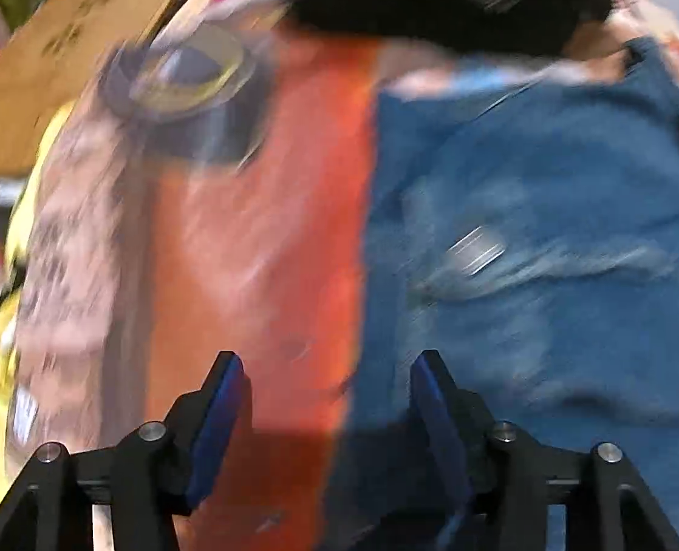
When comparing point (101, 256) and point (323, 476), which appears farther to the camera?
point (101, 256)

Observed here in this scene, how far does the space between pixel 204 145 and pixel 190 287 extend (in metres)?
0.065

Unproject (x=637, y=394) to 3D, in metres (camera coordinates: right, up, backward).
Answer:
(0.107, -0.043, -0.096)

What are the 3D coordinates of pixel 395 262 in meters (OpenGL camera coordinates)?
(0.023, 0.005, -0.149)

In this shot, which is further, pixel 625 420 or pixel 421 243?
pixel 421 243

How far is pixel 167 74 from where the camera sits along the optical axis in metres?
0.161

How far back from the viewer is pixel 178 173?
0.152 m

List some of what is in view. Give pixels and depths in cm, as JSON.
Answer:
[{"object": "wooden side table", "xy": [50, 75], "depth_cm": 31.3}, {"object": "jacket", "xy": [572, 269], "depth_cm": 12.8}, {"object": "blanket", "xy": [256, 263], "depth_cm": 14.9}]

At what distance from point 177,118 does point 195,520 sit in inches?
7.23

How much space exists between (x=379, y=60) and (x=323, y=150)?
93 mm

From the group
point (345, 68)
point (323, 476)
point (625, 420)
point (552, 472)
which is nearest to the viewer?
point (552, 472)

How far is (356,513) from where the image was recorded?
114 millimetres

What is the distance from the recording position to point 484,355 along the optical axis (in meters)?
0.117

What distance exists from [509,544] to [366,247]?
0.409 feet

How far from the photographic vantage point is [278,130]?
0.533ft

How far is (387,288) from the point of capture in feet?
0.481

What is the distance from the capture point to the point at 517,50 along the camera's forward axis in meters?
0.217

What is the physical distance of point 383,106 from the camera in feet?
0.577
